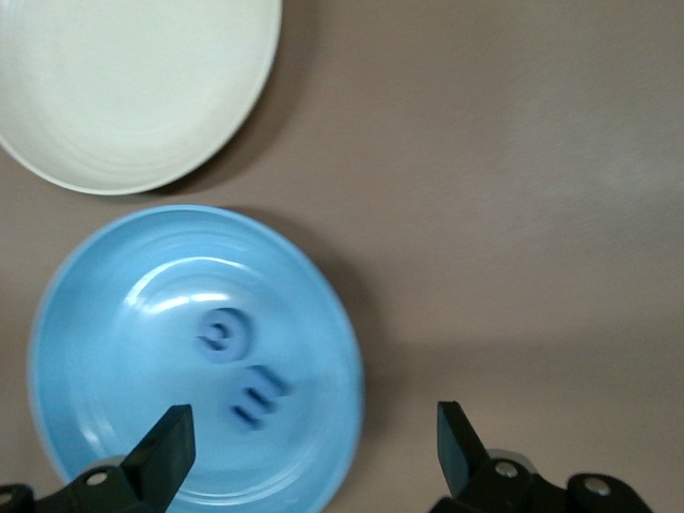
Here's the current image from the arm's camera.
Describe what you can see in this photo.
A blue plate and part of a pale, off-white plate sit on a plain brownish surface. Two small blue pieces, one of them rounded, lie on the blue plate. The black fingers of a gripper reach in from the bottom edge.
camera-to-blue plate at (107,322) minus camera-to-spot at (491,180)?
4 cm
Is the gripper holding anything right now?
No, the gripper's fingers are apart with nothing held between them.
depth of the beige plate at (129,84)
25 cm
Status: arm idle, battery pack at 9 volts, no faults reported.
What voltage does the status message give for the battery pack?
The battery pack is at 9 volts.
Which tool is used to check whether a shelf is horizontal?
A spirit level
